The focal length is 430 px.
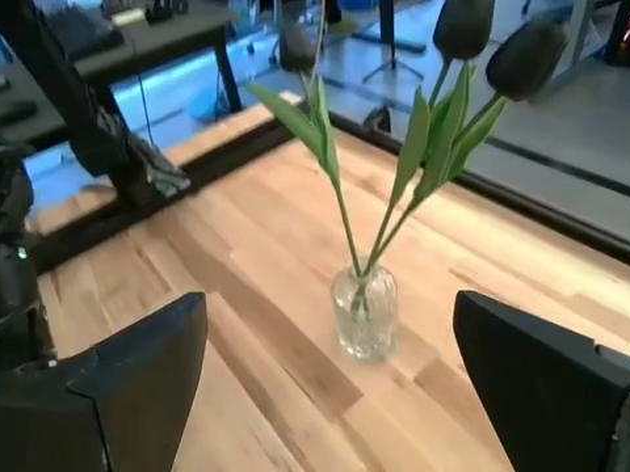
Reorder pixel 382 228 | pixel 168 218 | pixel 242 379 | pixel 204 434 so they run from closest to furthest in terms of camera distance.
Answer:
pixel 382 228 → pixel 204 434 → pixel 242 379 → pixel 168 218

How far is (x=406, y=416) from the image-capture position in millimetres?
397

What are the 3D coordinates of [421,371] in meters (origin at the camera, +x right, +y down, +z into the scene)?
(0.106, 0.135, 0.427)

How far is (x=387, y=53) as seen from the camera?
11.122 ft

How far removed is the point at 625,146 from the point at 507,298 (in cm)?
215.2

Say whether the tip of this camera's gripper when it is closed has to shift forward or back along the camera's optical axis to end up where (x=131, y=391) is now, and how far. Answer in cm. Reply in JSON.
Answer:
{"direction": "back", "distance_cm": 4.4}

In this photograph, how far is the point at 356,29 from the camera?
3810mm

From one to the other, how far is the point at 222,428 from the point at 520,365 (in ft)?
1.28

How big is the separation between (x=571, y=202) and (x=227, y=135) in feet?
5.41

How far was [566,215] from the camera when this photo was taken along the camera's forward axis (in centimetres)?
53.7

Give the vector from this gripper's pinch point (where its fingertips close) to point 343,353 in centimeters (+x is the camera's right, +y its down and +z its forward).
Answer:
(2.4, 10.6, 34.6)

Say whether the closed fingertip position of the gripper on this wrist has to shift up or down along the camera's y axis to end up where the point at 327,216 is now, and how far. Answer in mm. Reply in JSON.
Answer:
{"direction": "up", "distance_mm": 46}

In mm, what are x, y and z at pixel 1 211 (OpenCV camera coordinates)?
(-254, -20, 332)

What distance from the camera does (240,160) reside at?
767 mm

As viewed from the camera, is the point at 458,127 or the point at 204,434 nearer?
the point at 458,127

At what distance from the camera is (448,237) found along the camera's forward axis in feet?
1.83

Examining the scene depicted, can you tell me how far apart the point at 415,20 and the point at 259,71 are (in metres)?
1.46

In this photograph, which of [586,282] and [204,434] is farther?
[586,282]

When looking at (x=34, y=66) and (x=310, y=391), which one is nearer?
(x=310, y=391)

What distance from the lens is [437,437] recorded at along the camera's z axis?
38.0cm

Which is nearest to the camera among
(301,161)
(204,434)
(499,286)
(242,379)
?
(204,434)

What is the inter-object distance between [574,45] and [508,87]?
3.17 metres

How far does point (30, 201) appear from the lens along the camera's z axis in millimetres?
372

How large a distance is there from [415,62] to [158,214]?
2943 mm

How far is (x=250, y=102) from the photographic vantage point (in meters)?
3.06

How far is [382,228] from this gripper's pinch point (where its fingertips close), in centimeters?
25.0

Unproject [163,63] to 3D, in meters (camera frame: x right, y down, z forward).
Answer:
(-0.353, -0.401, 0.973)
